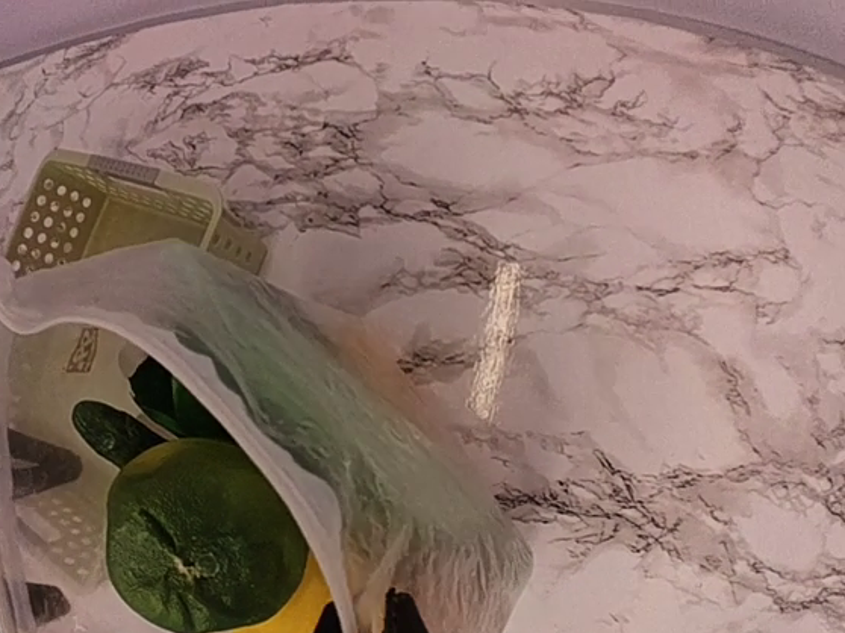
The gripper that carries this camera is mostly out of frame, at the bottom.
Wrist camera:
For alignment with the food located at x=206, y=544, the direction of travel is left.
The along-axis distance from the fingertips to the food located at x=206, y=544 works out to 39 millimeters.
